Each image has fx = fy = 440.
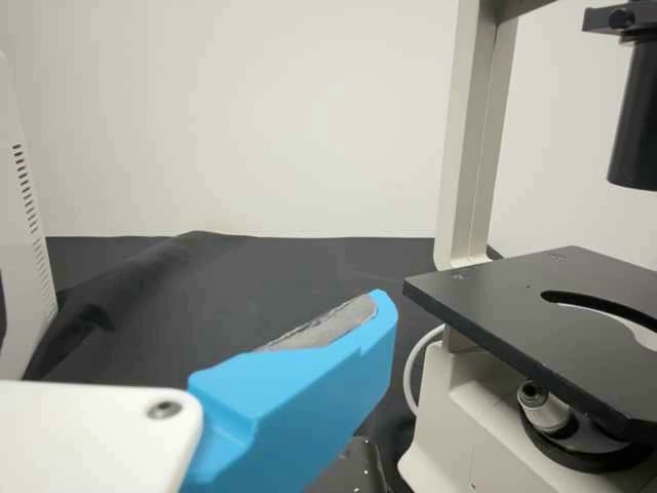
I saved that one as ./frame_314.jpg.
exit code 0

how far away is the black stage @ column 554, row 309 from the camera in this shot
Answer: around 28.2 centimeters
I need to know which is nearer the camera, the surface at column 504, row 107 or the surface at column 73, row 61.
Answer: the surface at column 504, row 107
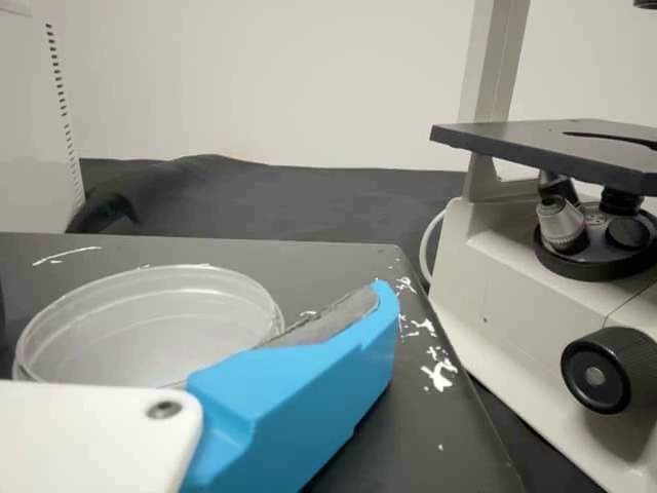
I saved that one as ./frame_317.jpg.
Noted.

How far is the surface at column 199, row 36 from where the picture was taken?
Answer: around 96.8 centimeters
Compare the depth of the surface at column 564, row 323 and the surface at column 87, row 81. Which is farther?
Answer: the surface at column 87, row 81
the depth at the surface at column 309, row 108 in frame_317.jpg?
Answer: around 100.9 centimeters
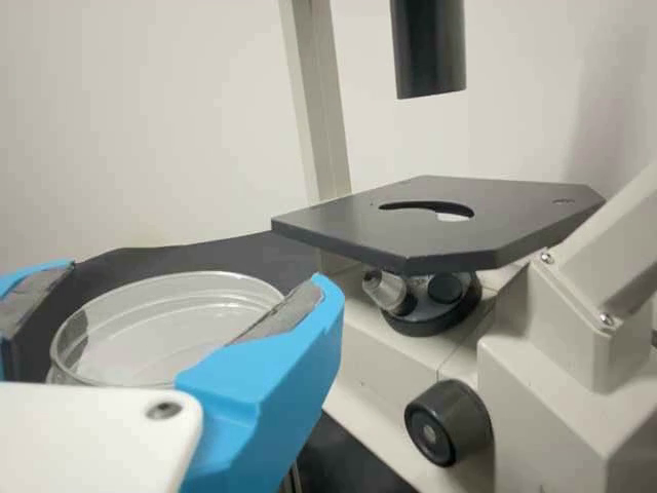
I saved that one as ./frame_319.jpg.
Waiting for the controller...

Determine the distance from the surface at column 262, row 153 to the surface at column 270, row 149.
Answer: around 2.2 centimeters
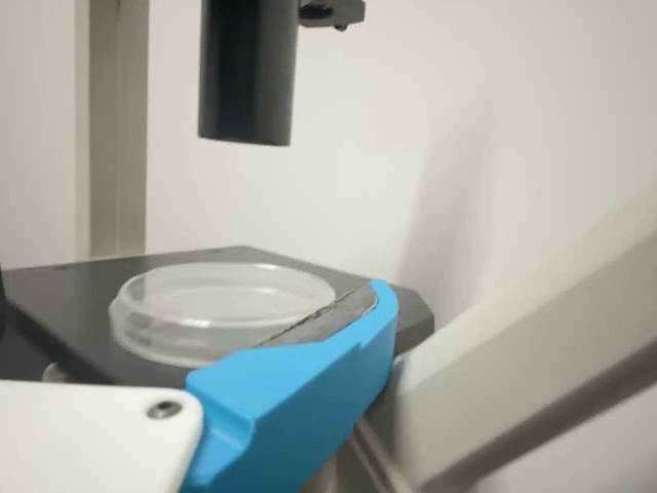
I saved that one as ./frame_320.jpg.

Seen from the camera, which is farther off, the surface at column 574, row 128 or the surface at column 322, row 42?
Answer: the surface at column 322, row 42
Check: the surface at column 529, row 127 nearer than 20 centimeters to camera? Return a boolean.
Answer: false
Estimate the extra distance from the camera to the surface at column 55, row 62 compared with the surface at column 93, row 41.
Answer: around 53.4 centimeters
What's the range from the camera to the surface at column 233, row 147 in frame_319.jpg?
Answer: around 105.7 centimeters
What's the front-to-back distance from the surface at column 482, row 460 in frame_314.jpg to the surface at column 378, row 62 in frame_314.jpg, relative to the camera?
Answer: around 63.7 centimeters
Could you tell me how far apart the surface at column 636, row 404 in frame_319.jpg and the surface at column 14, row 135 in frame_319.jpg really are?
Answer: around 121.9 centimeters
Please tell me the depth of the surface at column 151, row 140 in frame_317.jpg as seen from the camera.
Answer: around 106.4 centimeters
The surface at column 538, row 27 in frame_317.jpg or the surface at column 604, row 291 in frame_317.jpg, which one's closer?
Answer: the surface at column 604, row 291 in frame_317.jpg
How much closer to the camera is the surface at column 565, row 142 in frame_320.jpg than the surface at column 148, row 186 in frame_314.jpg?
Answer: 73.0 centimeters
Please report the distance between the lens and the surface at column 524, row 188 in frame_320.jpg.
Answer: around 36.9 centimeters
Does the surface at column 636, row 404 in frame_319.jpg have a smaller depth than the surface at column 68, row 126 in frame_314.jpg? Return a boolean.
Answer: true
